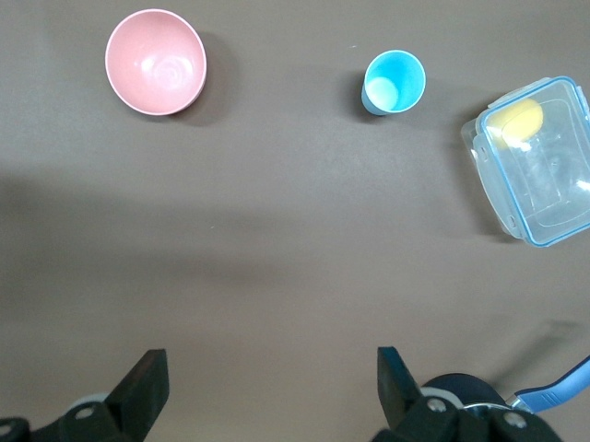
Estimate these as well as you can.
The spot at (228, 209) appears at a camera distance of 54.9cm.
The spot at (419, 406) appears at a camera distance of 10.4cm.
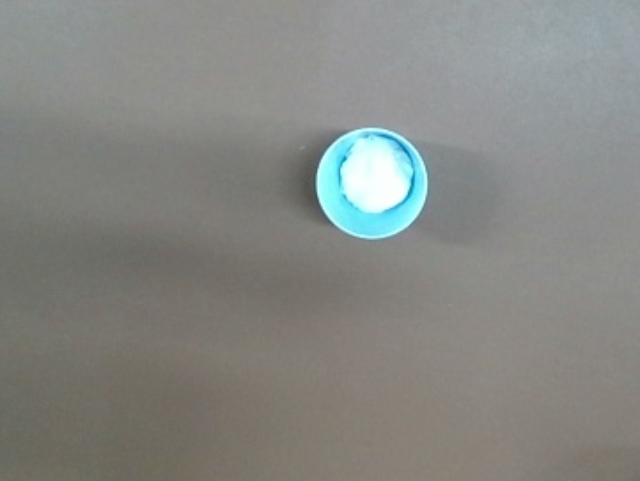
The spot at (211, 73) appears at a camera distance of 55.5cm.
The spot at (422, 439) appears at a camera distance of 60.1cm.
